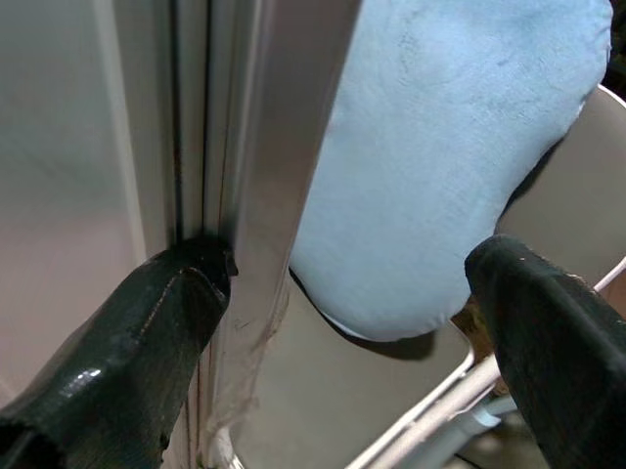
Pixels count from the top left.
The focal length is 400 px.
Operator: Which is at a greater distance from the camera, point x=450, y=256 or point x=213, y=35?
Robot: point x=450, y=256
Operator: From where the camera is, is point x=445, y=319 the more distant one compared to point x=143, y=160? Yes or no?
Robot: yes
Operator: Which one is more distant from the lens: point x=565, y=193 or point x=109, y=319?
Robot: point x=565, y=193
Operator: In this picture, how far from the camera is point x=193, y=136? Roughly is fine.
Robot: 72 mm
Operator: Measure how far point x=450, y=256 and point x=143, y=160 are from each other. Roughly is fine.
Robot: 364 mm
